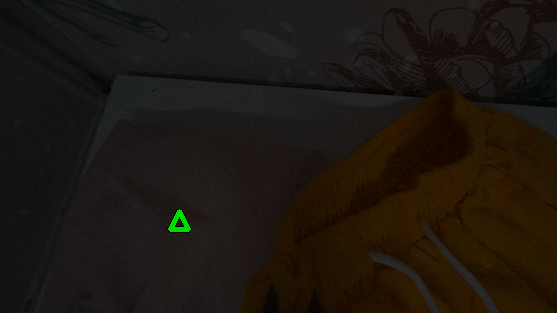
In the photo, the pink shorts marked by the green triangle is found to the left of the gripper.
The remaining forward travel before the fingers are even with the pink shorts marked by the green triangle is 0.097 m.
